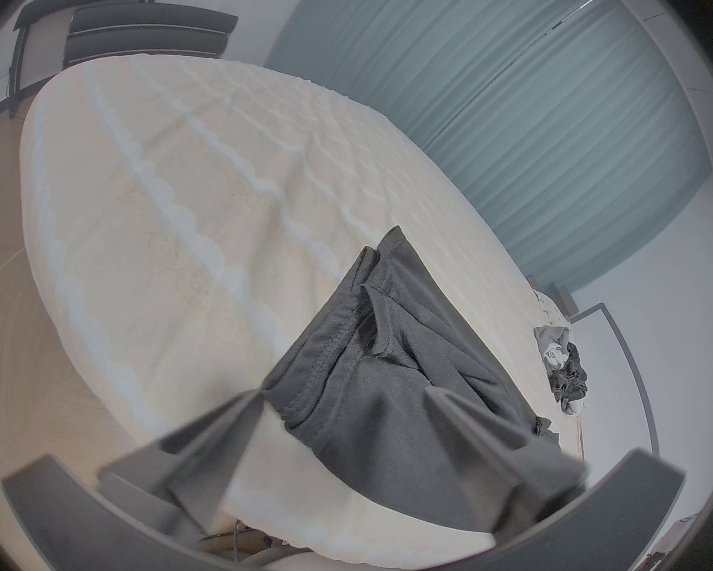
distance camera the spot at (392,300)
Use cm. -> About 16.7 centimeters
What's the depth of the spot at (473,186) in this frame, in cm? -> About 138.8 centimeters
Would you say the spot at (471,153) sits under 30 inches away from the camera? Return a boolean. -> False
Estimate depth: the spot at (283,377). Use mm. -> About 99 millimeters
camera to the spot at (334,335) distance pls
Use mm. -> About 130 millimeters
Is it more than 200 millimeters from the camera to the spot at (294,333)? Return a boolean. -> False
